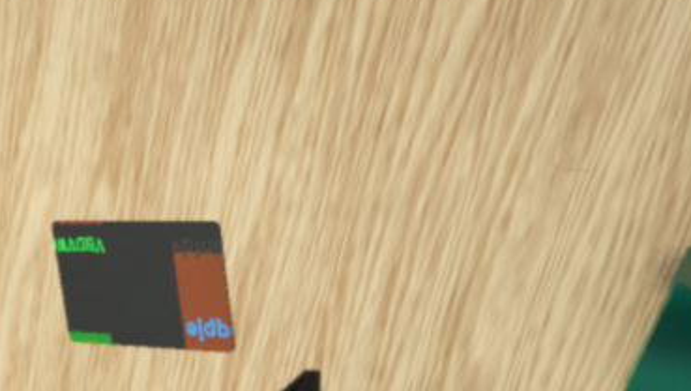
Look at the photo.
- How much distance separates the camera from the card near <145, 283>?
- Around 32.9 cm.
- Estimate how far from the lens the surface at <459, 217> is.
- Around 25.6 cm.
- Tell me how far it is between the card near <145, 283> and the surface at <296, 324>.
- Around 7.1 cm.
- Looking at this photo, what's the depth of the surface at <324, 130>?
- Around 27.7 cm.
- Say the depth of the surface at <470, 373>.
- Around 26.3 cm.
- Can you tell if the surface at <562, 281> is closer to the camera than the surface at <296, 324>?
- Yep.
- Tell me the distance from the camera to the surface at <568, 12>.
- Around 22.7 cm.
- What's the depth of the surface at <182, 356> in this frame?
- Around 32.7 cm.
